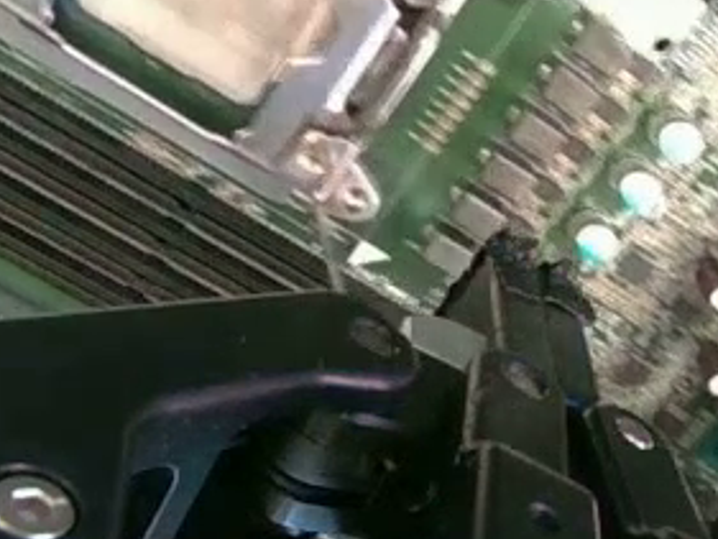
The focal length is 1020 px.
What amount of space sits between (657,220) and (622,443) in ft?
0.341

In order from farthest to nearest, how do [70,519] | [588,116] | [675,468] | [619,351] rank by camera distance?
[619,351], [588,116], [675,468], [70,519]

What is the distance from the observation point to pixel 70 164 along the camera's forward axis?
8.55 inches

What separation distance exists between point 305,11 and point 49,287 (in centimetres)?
8.7

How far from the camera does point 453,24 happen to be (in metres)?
0.197

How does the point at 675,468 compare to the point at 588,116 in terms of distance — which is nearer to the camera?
the point at 675,468

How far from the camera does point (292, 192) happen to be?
0.215 m

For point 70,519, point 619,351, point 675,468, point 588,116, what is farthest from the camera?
point 619,351

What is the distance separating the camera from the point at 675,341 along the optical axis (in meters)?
0.223

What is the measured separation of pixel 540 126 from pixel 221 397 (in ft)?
0.402

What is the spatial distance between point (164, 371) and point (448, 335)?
49 mm

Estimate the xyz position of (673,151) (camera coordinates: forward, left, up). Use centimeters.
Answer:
(19.7, -6.2, 2.3)

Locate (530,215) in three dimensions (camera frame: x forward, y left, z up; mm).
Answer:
(213, -36, 11)

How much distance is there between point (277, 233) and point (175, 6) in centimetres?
5.1

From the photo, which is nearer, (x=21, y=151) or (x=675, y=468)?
(x=675, y=468)

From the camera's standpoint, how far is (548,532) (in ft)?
0.289

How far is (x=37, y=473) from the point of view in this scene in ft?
0.242

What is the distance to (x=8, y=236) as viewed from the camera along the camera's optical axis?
0.225 metres

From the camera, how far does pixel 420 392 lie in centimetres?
11.5

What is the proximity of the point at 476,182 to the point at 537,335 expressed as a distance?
0.264ft

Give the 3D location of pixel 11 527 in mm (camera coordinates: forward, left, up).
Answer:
(68, 23, -17)

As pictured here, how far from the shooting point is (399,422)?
110mm
